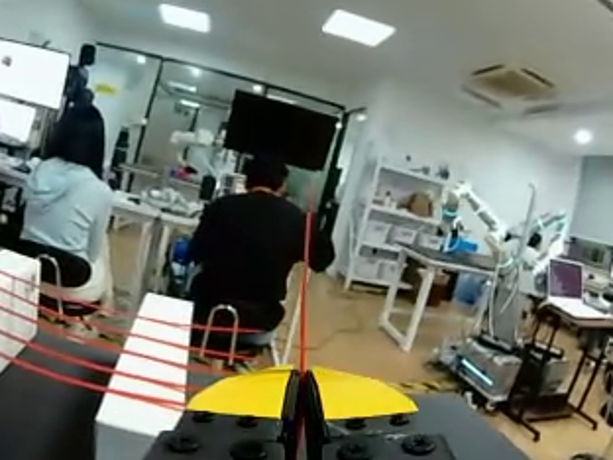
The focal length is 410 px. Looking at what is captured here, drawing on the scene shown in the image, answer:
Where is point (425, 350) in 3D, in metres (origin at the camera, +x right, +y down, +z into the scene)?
(0.975, 1.011, 3.234)

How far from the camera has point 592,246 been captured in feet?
15.532

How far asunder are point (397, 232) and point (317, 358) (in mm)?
2602

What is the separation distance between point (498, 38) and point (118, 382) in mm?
3555

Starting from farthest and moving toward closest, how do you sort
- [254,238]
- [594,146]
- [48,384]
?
1. [594,146]
2. [254,238]
3. [48,384]

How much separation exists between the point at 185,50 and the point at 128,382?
529.7 cm

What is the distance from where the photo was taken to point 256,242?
4.821ft

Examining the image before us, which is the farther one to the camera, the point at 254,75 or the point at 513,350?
the point at 254,75

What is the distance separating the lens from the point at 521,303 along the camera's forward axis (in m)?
2.629

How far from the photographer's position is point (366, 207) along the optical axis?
4789mm

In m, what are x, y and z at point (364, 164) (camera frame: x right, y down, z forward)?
(0.709, -0.798, 4.984)

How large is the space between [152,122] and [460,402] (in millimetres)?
5176

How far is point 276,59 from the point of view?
5.187 m

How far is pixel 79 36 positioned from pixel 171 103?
1.761m

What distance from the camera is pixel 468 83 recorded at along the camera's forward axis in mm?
4182

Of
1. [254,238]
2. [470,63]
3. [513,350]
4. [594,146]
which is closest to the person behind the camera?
[254,238]

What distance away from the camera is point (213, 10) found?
404.4 centimetres

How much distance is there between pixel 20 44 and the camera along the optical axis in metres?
1.878

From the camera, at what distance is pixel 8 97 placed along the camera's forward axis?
6.493 feet

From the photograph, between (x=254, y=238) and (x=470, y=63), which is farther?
(x=470, y=63)

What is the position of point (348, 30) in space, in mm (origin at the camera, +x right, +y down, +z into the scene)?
(423, -1958, 3740)

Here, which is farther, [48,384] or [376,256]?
[376,256]

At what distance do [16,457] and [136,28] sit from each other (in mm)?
5727
